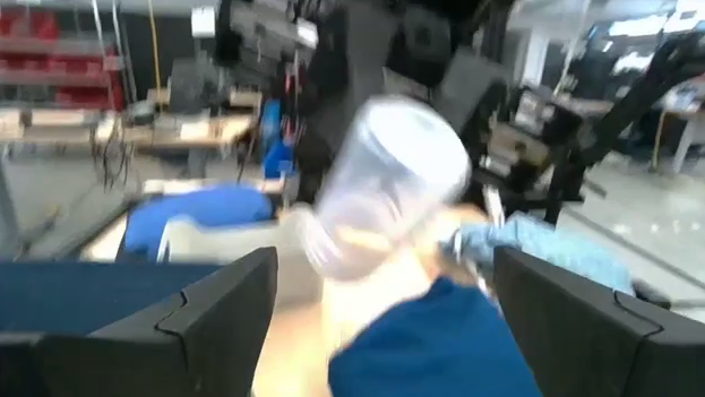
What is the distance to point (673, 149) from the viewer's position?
4580 mm

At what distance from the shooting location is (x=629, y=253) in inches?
99.41

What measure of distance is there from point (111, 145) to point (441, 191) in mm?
2255

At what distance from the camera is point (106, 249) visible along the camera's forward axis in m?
0.585

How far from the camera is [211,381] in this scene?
0.068 meters

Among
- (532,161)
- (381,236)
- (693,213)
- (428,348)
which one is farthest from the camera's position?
(693,213)

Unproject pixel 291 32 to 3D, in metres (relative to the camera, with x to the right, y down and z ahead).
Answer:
(-0.028, -0.076, 0.166)

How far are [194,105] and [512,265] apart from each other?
2.717 meters

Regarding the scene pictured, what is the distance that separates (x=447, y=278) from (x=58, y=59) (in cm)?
476.2

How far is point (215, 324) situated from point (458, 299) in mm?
284

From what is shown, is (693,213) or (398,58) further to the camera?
(693,213)

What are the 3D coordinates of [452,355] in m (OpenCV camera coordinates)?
(0.076, 0.120, 0.276)

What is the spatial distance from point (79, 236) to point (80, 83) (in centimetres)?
414.5

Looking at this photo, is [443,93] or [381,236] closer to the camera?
[381,236]

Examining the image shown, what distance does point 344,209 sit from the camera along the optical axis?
4.13 inches

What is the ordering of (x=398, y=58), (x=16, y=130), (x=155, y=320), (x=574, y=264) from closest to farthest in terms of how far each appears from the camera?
(x=155, y=320) < (x=398, y=58) < (x=574, y=264) < (x=16, y=130)

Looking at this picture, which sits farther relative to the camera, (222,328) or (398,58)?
(398,58)

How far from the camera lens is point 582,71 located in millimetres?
4405

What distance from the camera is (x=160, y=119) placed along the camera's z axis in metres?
2.201

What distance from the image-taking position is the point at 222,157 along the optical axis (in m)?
2.455

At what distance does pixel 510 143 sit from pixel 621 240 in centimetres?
320.5

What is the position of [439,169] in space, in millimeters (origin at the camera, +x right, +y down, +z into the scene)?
(23, -8, 96)

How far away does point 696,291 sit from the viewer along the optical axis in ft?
6.894
